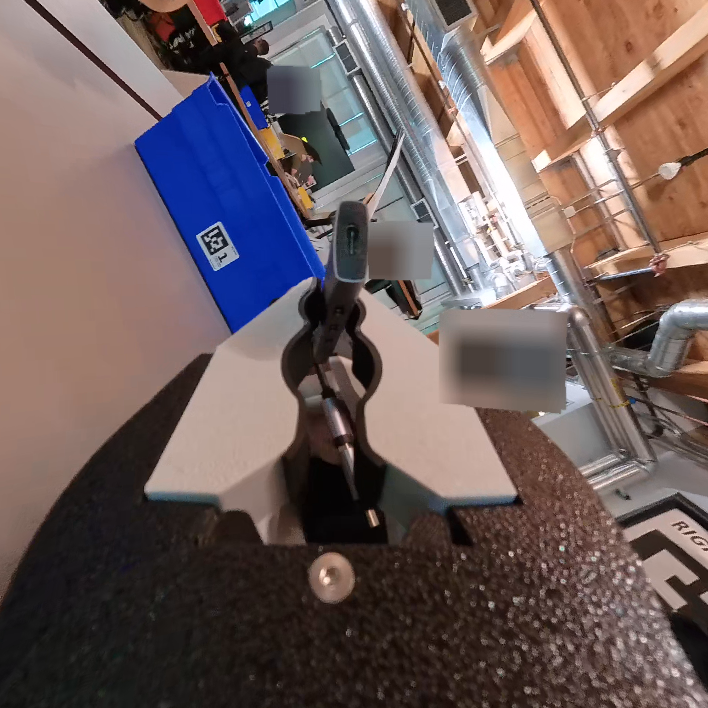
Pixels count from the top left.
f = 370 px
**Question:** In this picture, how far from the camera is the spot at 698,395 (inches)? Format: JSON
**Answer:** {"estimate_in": 123.6}

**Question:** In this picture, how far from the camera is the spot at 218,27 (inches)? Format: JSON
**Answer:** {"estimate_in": 121.4}

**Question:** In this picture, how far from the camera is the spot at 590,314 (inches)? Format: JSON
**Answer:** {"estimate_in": 147.4}

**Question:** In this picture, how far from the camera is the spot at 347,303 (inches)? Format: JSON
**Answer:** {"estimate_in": 4.2}

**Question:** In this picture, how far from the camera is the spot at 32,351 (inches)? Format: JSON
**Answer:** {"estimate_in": 5.9}

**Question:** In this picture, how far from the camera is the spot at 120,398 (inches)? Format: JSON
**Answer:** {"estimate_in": 7.3}

